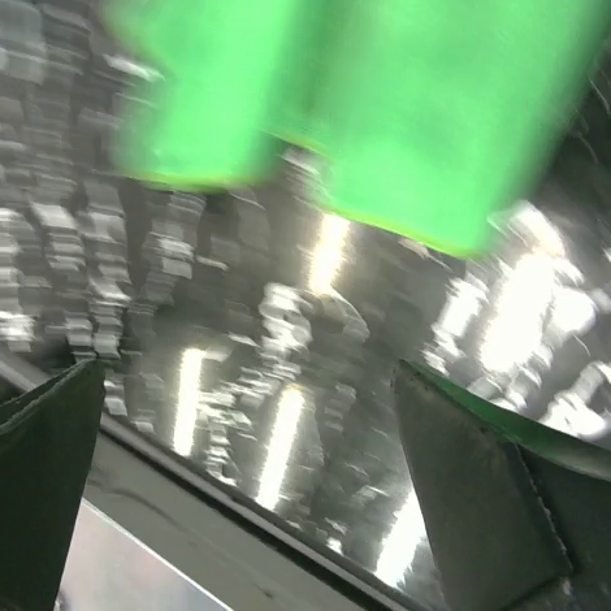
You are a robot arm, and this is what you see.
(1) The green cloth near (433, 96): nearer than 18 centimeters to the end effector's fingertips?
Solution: Yep.
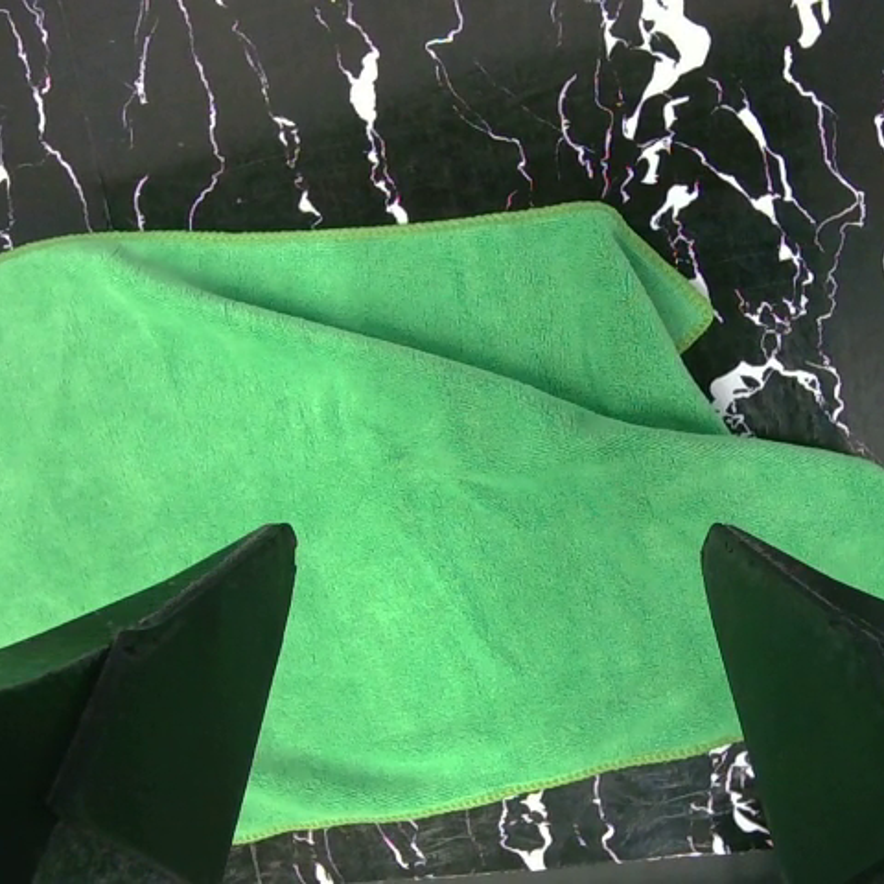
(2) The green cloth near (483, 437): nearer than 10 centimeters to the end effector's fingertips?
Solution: Nope.
